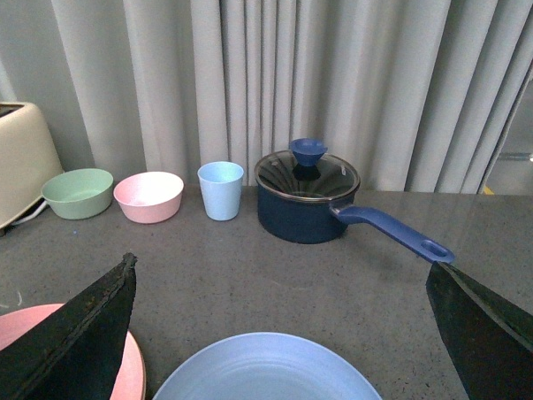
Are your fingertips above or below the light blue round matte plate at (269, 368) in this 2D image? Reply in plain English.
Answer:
In the 2D image, the fingertips are above the light blue round matte plate at (269, 368).
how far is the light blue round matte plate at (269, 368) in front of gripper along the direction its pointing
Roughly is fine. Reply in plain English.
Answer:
The forward offset of the light blue round matte plate at (269, 368) from the gripper's fingertips along the tool axis is 14 cm.
